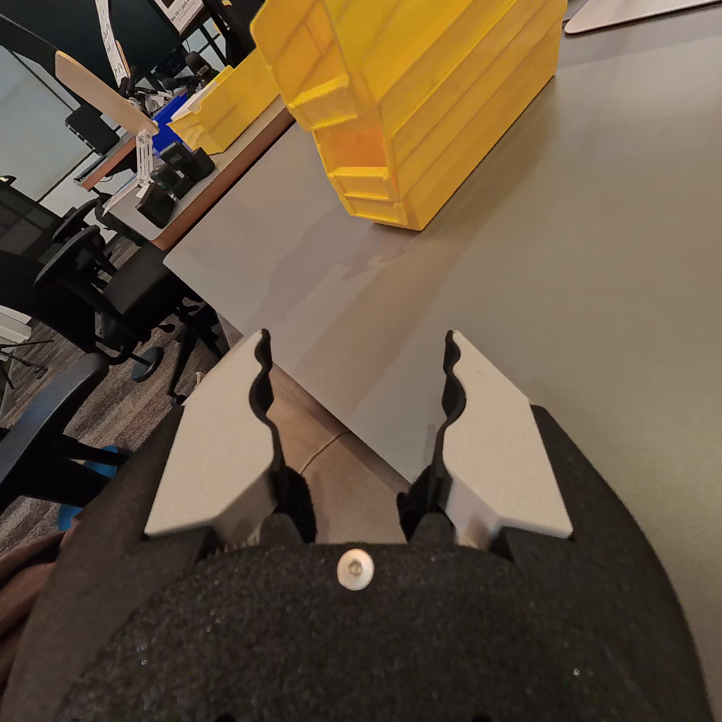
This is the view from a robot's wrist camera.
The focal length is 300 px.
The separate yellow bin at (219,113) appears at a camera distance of 78 centimetres.
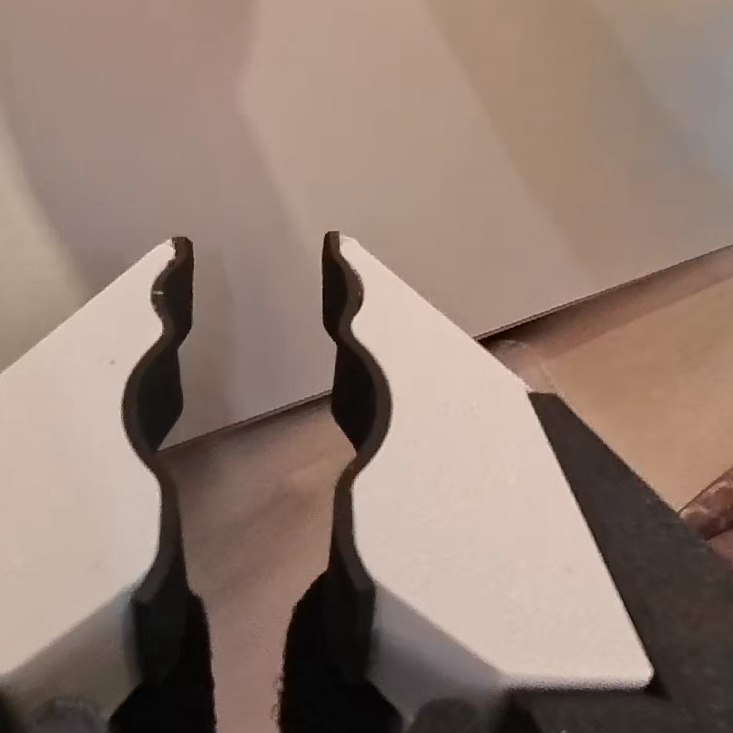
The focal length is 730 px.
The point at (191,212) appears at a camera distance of 21 centimetres.
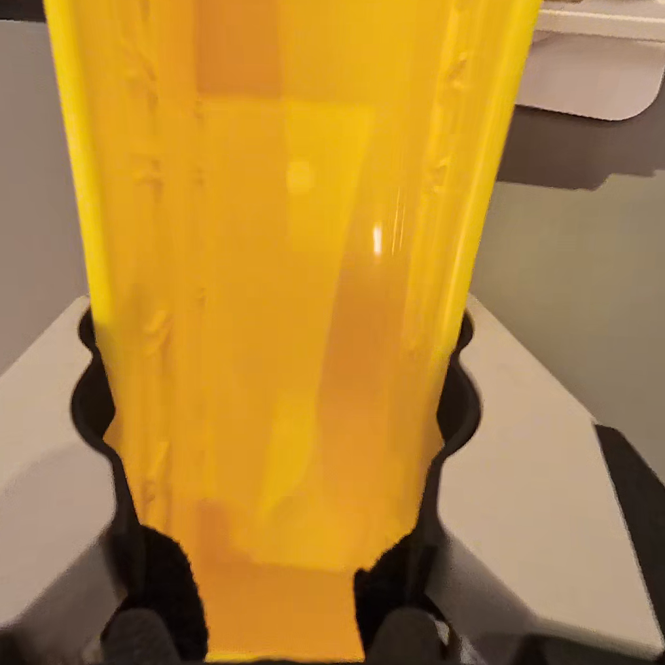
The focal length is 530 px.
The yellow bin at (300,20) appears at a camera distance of 19 centimetres.
